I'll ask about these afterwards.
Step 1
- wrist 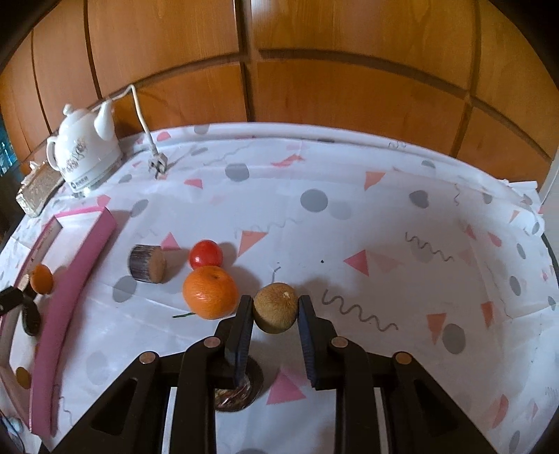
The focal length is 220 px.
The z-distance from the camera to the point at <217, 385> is 6.4 centimetres.
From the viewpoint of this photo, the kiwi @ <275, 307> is 10.8 centimetres away.
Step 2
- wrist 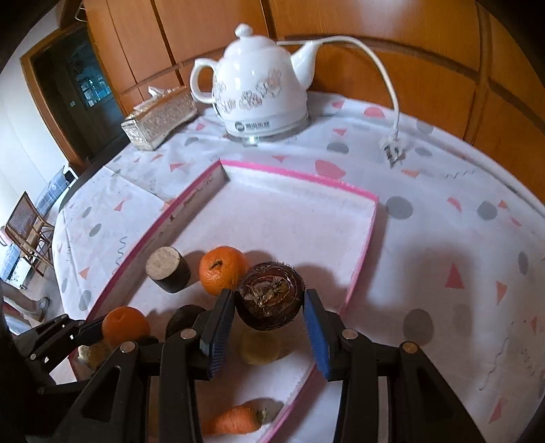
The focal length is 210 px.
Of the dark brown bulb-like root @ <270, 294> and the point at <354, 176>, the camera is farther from the point at <354, 176>.
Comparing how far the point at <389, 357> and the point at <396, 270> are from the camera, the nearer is the point at <389, 357>.
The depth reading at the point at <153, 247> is 19.6 centimetres.
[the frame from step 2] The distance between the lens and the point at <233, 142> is 32.2 centimetres.
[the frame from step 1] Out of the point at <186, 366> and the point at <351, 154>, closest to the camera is the point at <186, 366>.
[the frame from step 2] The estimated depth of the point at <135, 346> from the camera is 6.2 centimetres.
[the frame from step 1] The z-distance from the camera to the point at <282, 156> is 29.0 centimetres.
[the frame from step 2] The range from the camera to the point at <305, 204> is 20.4 centimetres.
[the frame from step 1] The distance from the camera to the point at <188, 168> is 28.0 centimetres.
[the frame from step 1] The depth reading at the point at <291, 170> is 24.1 centimetres.
